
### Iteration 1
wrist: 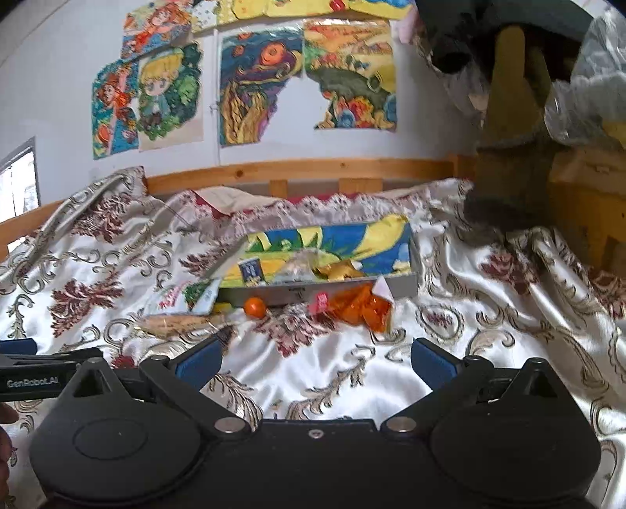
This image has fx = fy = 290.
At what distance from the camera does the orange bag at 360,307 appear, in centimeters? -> About 35.6 centimetres

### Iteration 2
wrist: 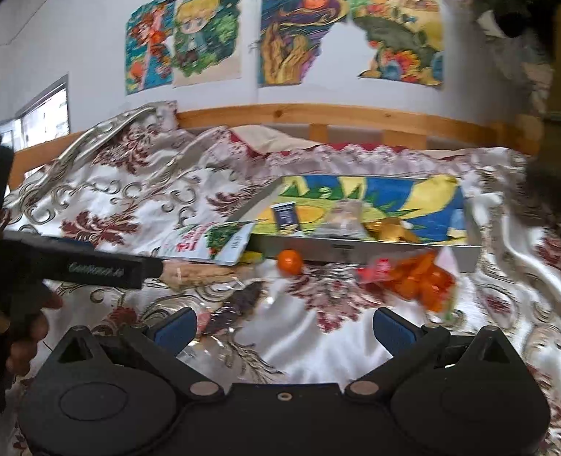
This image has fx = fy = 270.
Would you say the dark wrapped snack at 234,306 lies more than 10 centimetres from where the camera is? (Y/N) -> Y
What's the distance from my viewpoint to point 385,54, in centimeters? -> About 59.6 centimetres
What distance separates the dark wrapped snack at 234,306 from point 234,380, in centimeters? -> About 8.2 centimetres

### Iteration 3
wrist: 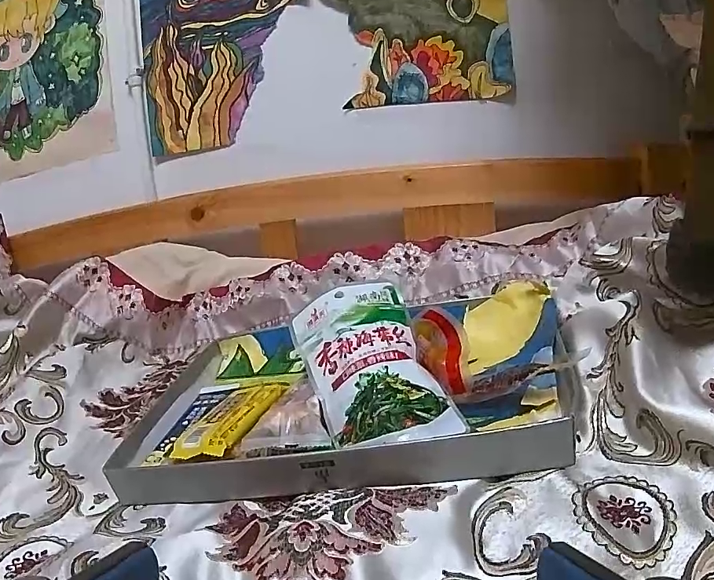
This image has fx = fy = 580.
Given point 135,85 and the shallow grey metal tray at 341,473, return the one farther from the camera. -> Point 135,85
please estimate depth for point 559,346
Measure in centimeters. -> About 44.0 centimetres
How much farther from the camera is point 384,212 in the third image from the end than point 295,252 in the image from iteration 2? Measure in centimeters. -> 32.9 centimetres
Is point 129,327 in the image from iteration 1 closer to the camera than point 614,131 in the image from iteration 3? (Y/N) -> Y
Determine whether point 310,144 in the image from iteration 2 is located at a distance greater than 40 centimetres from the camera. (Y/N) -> Y
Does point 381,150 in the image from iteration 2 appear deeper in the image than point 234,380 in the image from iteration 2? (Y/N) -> Y
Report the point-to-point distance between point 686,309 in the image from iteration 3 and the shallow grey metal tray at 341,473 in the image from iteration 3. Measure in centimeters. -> About 32.8 centimetres
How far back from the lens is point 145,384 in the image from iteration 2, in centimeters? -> About 5.0 centimetres
